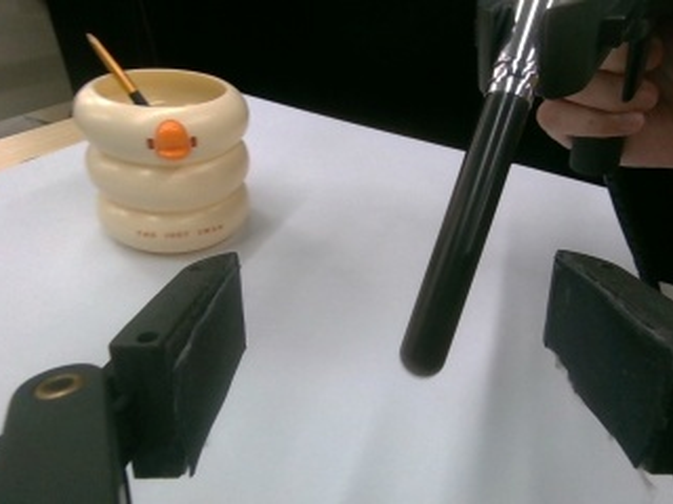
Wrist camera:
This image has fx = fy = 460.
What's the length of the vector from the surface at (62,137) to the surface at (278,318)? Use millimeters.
364 millimeters.
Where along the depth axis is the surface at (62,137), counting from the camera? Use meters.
0.482 meters.
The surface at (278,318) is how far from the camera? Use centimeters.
27.1 centimeters.
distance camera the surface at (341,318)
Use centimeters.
27.6 centimeters.
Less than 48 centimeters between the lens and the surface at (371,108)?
No.
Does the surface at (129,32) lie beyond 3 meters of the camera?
No.
